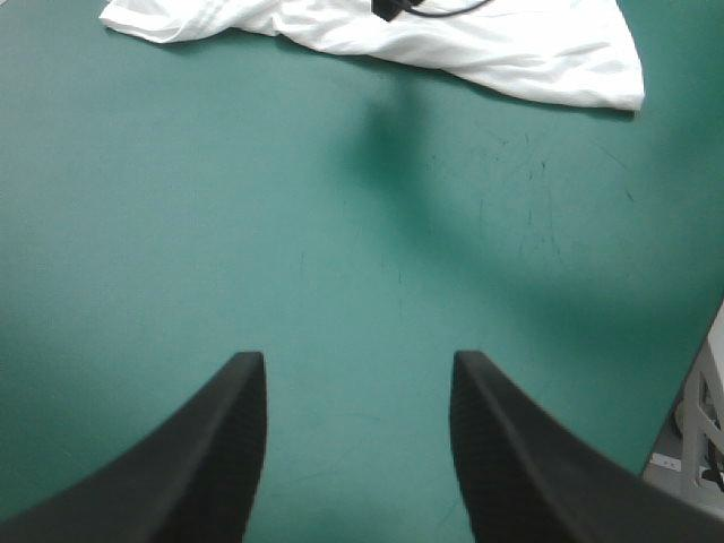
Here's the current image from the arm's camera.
1. Can you tell how far the spot at pixel x=281, y=222 is from the camera?
A) 743 mm
B) 1169 mm
C) 300 mm
D) 472 mm
D
2. Please identify which of the spot at pixel x=341, y=402 and the spot at pixel x=327, y=137 is nearest the camera.
A) the spot at pixel x=341, y=402
B) the spot at pixel x=327, y=137
A
3. How far is the spot at pixel x=171, y=110 from me, looking through this camera?
A) 205 mm
B) 842 mm
C) 328 mm
D) 526 mm
D
4. Please identify which of the spot at pixel x=122, y=441 and the spot at pixel x=196, y=179 is nearest the camera.
A) the spot at pixel x=196, y=179
B) the spot at pixel x=122, y=441
B
5. Distance of the spot at pixel x=55, y=475 from the lens?
A) 380 mm
B) 763 mm
A
6. how far between the spot at pixel x=55, y=475 and the spot at pixel x=341, y=402
A) 120 mm
B) 197 mm
B
